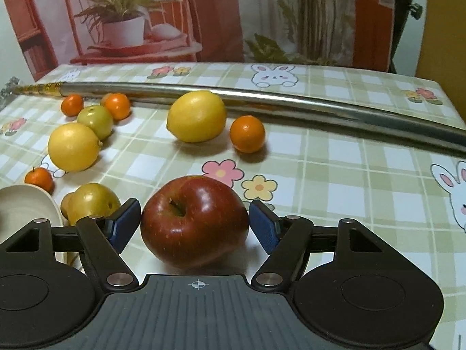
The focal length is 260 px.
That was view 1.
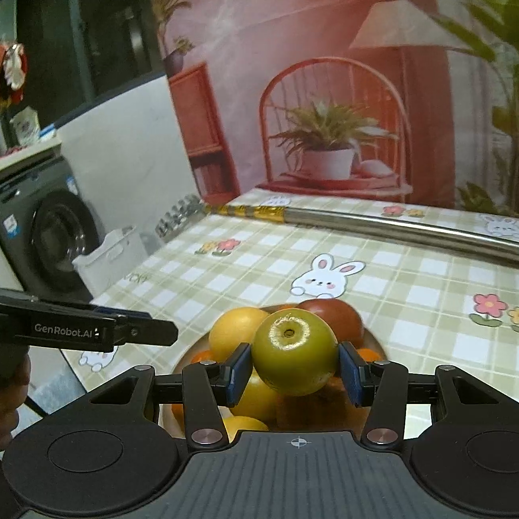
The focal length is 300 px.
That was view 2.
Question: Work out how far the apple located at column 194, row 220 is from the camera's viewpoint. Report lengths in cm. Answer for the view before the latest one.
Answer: 12.1 cm

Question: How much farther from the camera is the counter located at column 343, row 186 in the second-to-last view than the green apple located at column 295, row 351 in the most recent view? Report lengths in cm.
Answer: 7.6 cm

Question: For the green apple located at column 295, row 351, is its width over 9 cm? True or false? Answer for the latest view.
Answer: false

